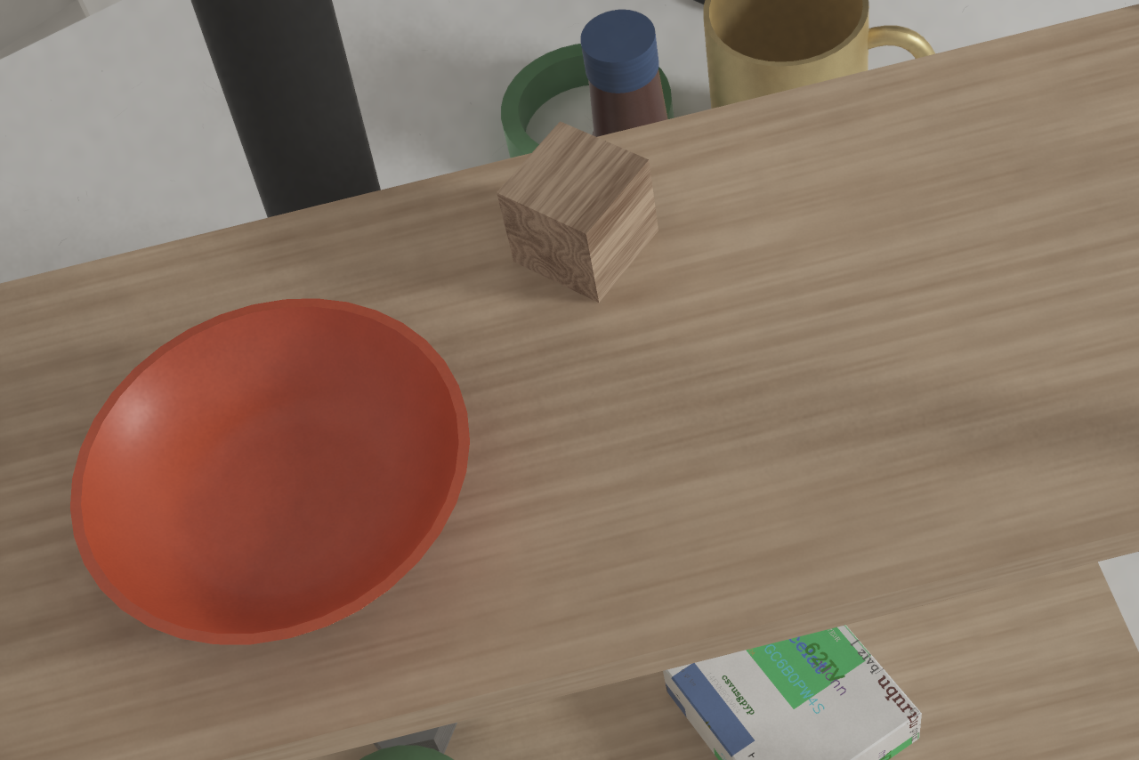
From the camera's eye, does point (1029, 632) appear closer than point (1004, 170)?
No

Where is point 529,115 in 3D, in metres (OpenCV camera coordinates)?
(-0.023, -0.152, 0.973)

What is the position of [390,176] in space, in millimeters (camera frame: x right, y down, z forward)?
(-102, -116, 964)

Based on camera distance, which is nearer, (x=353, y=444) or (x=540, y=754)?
(x=353, y=444)

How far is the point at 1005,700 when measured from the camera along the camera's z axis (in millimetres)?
725

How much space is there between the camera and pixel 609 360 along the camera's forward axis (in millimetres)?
488

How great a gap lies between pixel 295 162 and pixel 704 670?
0.274 metres

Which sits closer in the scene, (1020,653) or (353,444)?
(353,444)

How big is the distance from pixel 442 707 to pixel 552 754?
0.315 meters

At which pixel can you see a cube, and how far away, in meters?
(579, 211), 0.480 meters

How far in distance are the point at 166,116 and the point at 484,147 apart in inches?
7.89

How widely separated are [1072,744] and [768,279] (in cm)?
31.9

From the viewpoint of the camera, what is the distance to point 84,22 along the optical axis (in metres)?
1.075

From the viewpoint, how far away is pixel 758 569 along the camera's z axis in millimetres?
443

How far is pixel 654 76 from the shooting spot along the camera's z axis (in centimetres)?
68.3

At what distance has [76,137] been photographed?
3.333 ft

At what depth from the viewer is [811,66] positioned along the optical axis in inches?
32.25

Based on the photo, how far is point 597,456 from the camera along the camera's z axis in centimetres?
46.9
